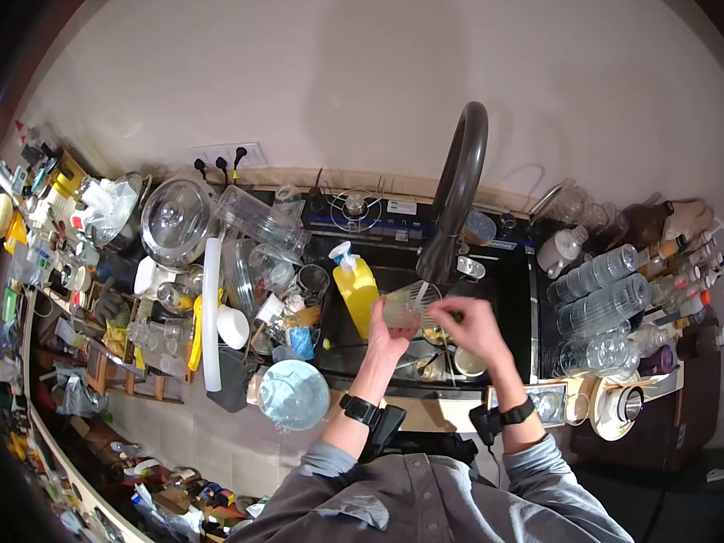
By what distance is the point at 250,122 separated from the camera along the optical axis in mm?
509

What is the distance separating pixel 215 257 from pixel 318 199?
0.26 meters

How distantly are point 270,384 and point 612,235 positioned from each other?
91.0 centimetres

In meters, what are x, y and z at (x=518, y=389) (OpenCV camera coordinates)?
(0.226, 0.179, 0.337)

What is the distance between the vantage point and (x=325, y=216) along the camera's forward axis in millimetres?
623

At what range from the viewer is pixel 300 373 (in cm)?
51.2

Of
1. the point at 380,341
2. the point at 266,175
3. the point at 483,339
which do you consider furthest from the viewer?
the point at 266,175

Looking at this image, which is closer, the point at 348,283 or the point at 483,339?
the point at 483,339

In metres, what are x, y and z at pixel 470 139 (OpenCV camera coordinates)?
(0.112, -0.141, 0.255)

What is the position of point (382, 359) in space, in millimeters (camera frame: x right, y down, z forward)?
(31, 140, 428)

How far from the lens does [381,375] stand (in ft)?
1.37

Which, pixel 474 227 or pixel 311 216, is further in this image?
pixel 311 216

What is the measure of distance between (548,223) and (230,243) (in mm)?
763

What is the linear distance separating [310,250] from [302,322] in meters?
0.17

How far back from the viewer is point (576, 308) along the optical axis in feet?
1.47

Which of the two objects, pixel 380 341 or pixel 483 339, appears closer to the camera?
pixel 483 339

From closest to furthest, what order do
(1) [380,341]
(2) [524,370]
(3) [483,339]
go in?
(3) [483,339] → (1) [380,341] → (2) [524,370]

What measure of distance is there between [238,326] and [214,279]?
4.64 inches

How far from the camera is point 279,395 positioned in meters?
0.49

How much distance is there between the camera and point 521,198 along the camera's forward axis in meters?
0.61

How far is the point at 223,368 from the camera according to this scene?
20.14 inches

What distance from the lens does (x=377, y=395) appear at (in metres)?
0.41

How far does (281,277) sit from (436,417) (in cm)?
45.6
